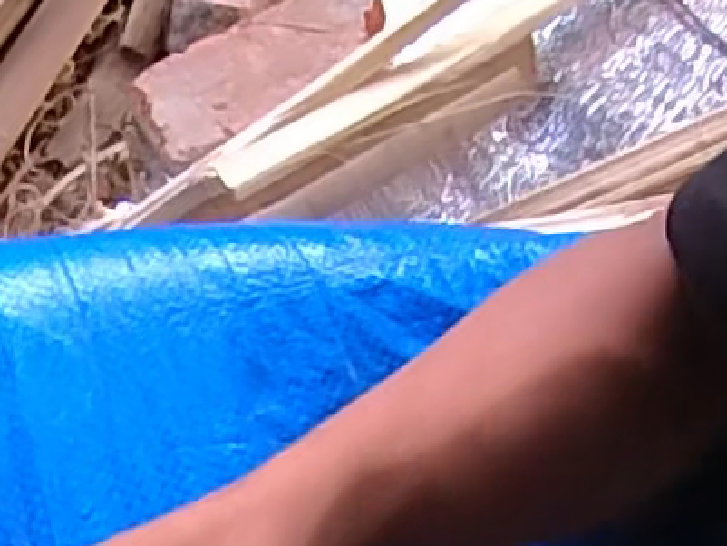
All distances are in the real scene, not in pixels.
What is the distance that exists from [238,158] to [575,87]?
0.21 m

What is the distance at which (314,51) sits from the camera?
629mm

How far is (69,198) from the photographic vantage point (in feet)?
2.05

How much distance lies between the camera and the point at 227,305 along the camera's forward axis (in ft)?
1.44

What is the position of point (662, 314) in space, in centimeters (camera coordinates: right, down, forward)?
(9.0, 1.2, 36.2)

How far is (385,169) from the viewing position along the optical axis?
23.06 inches

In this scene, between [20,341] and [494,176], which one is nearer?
[20,341]

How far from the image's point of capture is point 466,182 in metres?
0.64

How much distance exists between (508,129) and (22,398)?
34.7 centimetres

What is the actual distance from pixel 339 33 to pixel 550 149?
135 millimetres

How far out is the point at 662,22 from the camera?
68.6cm

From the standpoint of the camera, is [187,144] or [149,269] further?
[187,144]

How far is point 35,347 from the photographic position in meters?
0.41

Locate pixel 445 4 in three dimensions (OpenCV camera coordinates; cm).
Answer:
(4.4, -14.6, 62.1)

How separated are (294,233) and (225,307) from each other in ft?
0.19

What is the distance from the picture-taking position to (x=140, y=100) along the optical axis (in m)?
0.63

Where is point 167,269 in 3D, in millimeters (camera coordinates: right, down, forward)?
(-78, -2, 451)

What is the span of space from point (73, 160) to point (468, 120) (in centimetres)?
22.5

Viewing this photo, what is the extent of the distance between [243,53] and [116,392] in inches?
10.76

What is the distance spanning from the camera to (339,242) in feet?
1.56
